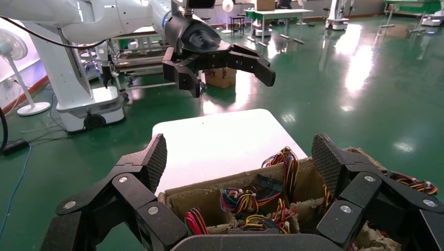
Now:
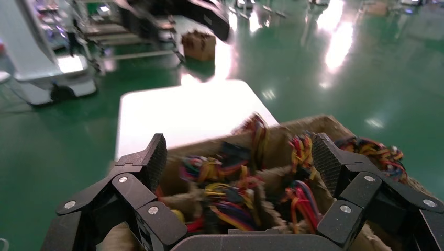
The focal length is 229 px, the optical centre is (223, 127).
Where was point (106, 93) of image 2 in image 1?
[133, 121]
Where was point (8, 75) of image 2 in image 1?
[48, 104]
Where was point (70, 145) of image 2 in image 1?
[100, 170]
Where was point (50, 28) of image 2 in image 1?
[85, 61]
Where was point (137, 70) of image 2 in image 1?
[162, 98]
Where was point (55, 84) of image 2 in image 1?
[89, 112]
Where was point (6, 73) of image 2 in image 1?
[47, 103]
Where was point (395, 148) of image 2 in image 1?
[429, 183]
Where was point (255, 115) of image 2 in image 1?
[285, 148]
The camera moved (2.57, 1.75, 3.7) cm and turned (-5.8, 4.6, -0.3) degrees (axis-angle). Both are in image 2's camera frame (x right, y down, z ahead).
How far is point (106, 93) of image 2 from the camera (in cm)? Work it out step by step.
Match in image 1: (133, 121)
Lens distortion: small
Without the rotation = (133, 121) rotated by (5.8, -4.6, 0.3) degrees = (110, 96)
Disparity in x = 110 - 106 = 4 px, too small to triangulate
Depth by eye ≈ 215.4 cm
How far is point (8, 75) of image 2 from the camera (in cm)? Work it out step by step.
Match in image 1: (48, 104)
Lens distortion: small
Without the rotation = (48, 104) rotated by (5.8, -4.6, 0.3) degrees = (14, 77)
Disparity in x = 14 - 8 = 6 px, too small to triangulate
Depth by eye ≈ 230.1 cm
